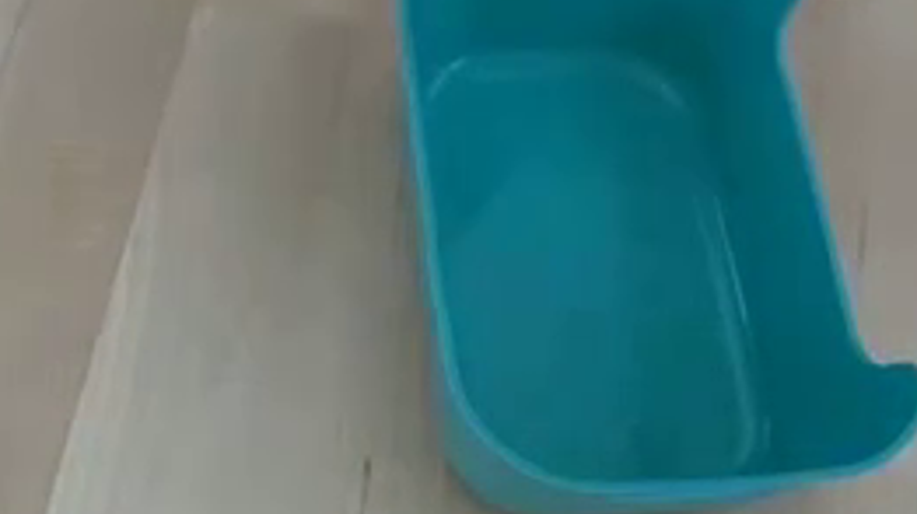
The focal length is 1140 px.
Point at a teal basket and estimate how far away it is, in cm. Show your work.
Position in the image: (663, 382)
Endpoints: (422, 217), (811, 171)
Size in the image = √((811 - 422)² + (217 - 171)²) = 392 px
True size ≈ 9.9 cm
Depth = focal length · true size / size in the image = 1140 · 9.9 / 392 = 28.8 cm
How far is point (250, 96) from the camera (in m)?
0.322
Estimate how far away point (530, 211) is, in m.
0.311
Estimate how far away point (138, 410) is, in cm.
28.5
